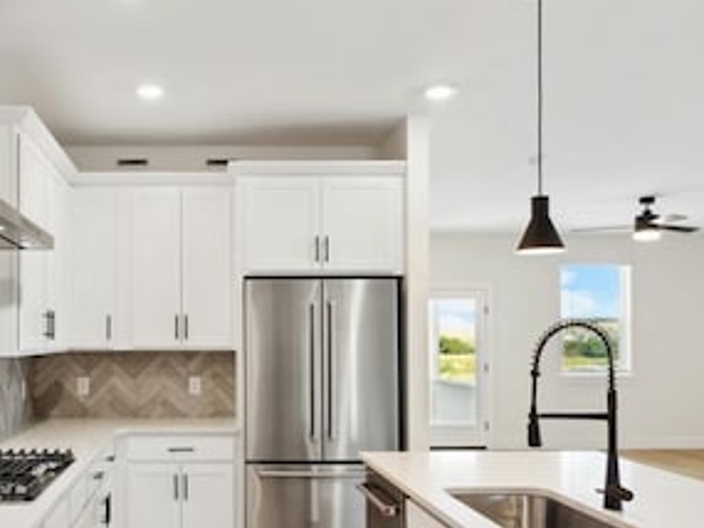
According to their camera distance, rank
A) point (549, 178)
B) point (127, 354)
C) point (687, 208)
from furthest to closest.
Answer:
point (687, 208), point (549, 178), point (127, 354)

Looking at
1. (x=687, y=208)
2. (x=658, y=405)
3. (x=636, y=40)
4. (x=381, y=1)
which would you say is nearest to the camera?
(x=381, y=1)

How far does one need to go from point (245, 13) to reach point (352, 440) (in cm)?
239

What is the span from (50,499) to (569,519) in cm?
167

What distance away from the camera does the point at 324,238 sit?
4439mm

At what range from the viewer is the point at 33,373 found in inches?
178

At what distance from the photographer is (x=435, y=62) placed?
12.7 ft

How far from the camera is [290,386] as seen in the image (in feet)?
14.0

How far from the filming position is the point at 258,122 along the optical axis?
4.59 metres

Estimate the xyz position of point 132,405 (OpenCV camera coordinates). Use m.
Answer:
(-1.47, 0.94, 4.67)

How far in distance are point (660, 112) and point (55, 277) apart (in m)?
3.69

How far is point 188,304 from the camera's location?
14.8 feet

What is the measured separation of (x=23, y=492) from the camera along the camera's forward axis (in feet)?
7.00

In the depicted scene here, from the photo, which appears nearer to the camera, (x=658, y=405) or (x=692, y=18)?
(x=692, y=18)

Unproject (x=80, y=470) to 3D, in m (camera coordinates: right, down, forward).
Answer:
(-1.10, 0.83, 2.77)

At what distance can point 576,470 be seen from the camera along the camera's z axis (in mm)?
2921

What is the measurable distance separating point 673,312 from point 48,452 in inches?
350

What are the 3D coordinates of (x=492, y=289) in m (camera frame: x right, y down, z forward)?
(1.66, 0.36, 9.62)

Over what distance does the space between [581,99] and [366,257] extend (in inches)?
57.9

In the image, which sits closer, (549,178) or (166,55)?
(166,55)

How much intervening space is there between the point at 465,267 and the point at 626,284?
81.4 inches

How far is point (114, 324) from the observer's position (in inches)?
173

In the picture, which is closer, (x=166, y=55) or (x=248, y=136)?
(x=166, y=55)
